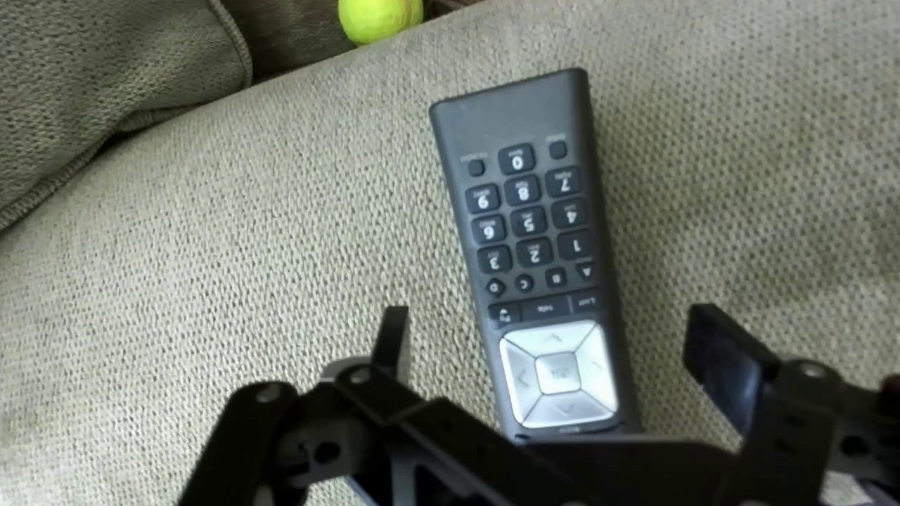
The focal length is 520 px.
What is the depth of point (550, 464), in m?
0.080
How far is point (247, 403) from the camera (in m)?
0.104
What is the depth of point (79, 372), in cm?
22.5
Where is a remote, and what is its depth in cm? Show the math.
Position in the image: (528, 218)
Edge pixels: (468, 271), (612, 249)
Size in the image = √((612 - 468)² + (271 - 249)²) = 146 px
Physical size ≈ 4.6 cm
Depth = focal length × physical size / size in the image = 520 × 4.6 / 146 = 16.4 cm
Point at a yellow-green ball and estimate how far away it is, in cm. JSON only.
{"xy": [380, 19], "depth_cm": 37.0}
